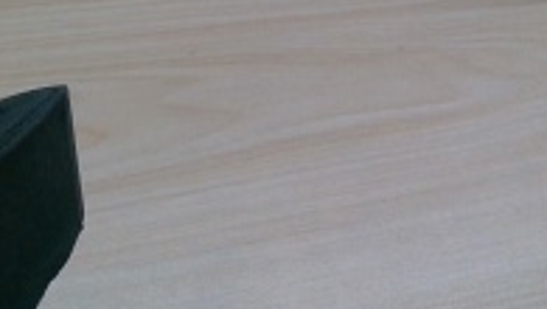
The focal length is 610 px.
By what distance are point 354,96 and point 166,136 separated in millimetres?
63

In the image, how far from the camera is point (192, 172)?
179 mm

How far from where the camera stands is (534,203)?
6.68 inches

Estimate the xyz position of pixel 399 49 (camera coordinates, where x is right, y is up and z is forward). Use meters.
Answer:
(0.047, 0.039, 0.221)

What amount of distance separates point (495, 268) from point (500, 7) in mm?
130

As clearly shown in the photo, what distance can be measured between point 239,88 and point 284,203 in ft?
0.169

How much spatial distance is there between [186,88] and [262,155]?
4.1cm

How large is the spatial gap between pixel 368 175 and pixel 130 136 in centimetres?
7.4

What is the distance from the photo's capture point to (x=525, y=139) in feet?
0.616

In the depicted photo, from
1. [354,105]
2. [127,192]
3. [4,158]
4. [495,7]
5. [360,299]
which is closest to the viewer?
[4,158]

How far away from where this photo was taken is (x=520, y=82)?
0.207 m

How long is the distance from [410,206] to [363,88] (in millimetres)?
51

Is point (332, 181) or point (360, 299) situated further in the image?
point (332, 181)

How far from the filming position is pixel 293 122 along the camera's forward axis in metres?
0.194

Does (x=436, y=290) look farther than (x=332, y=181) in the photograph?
No

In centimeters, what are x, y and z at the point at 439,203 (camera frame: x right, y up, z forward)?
(4.6, -1.3, 17.1)

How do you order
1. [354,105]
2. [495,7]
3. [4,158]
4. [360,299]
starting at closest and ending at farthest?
[4,158] < [360,299] < [354,105] < [495,7]

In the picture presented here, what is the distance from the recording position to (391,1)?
0.802 feet

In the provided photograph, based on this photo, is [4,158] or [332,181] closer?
[4,158]

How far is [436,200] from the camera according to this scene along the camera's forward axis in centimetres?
17.1

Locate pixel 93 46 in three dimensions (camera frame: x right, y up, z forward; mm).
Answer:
(-65, 40, 223)

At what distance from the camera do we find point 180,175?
0.587ft

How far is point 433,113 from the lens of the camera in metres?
0.197
